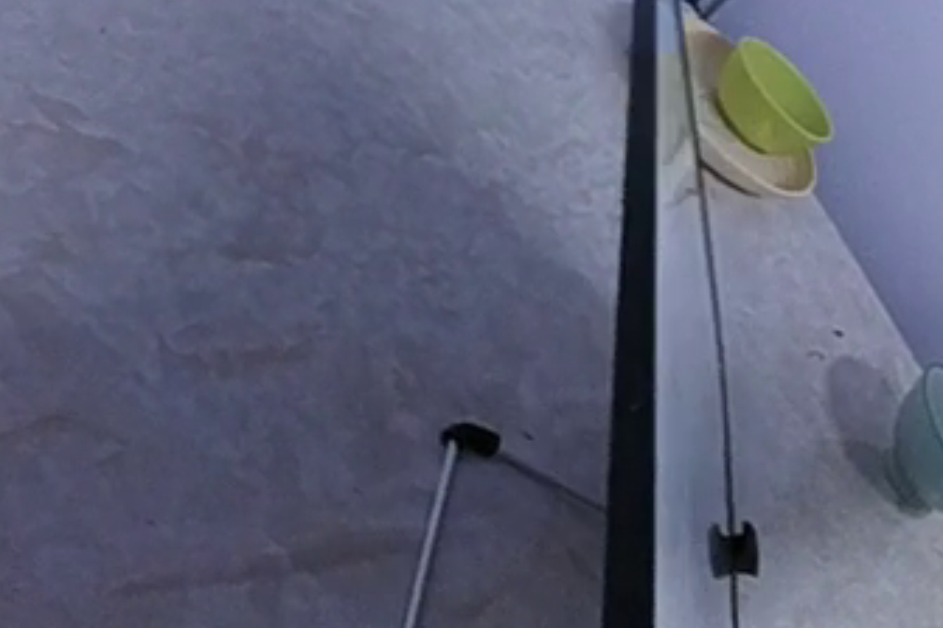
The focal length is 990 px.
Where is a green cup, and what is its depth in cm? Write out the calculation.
Pixel: (767, 96)
Opposite edges: (728, 62), (813, 148)
Size in the image = sqrt((813 - 728)^2 + (148 - 62)^2) = 121 px
Physical size: about 10.0 cm
Depth = focal length * physical size / size in the image = 990 * 10.0 / 121 = 81.8 cm
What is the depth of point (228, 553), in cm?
32.4
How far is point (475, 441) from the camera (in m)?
0.434
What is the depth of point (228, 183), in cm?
42.2
